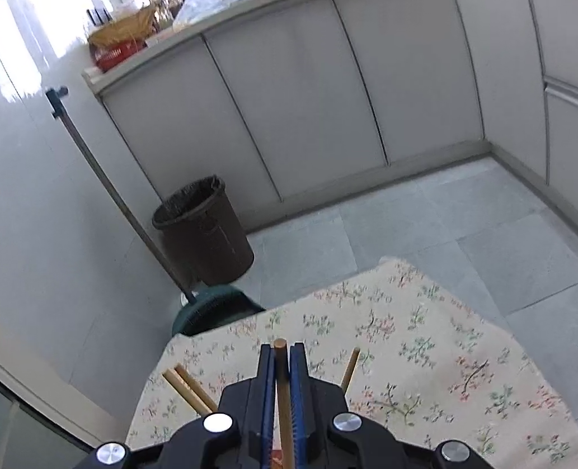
The image puts pixel (x=457, y=377) at a depth of 34.8 cm.
Looking through the camera, pixel (x=497, y=178) is about 106.0 cm away.
Between pixel (x=71, y=356) and pixel (x=79, y=204), the one lying at greater depth is pixel (x=79, y=204).
Depth-wise, of pixel (x=149, y=408) and pixel (x=498, y=117), the nearer is pixel (x=149, y=408).
Seen from the camera, pixel (x=221, y=271) lies at a depth of 110.2 cm.
